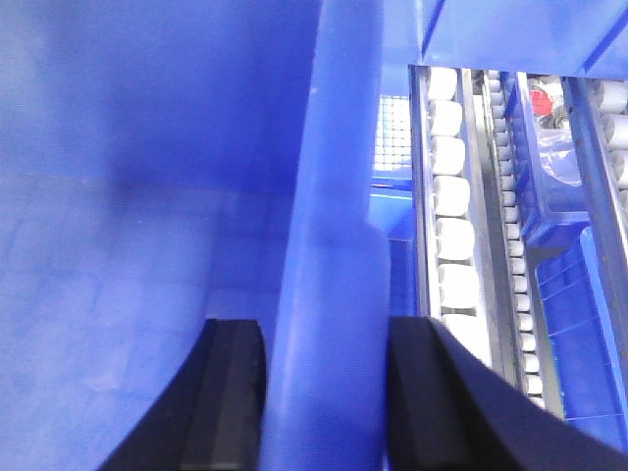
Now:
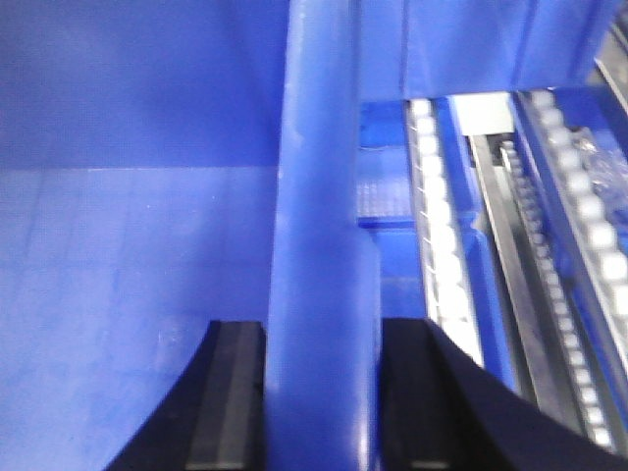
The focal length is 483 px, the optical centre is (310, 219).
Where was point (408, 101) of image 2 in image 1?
[427, 67]
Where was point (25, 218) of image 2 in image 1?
out of view
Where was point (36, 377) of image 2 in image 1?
out of view
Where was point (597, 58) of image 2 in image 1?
out of view
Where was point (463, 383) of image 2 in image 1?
on the gripper
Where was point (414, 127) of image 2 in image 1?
[432, 114]
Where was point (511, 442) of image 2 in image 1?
on the gripper
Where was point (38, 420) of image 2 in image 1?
out of view
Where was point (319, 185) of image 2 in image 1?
moved
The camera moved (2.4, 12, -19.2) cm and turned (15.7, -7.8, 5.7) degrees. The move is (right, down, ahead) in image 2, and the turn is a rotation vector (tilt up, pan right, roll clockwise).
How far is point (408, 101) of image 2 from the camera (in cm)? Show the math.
In image 1: (427, 67)
Lens distortion: small
Without the rotation = (427, 67) rotated by (-15.7, 7.8, -5.7) degrees = (482, 187)
Shift in y = 187 − 101 = 86 px
Pixels from centre = 187 − 219 = -32 px
Depth = (focal length × move down − pixels from centre × move ahead) ÷ shift = (483 × 12 − (-32) × (-19.2)) ÷ 86 = (5796 − 614.4) ÷ 86 = 5181.6 ÷ 86 = 60.3 cm
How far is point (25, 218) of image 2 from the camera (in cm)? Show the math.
In image 1: out of view, so can't triangulate
Depth ≈ 31.2 cm
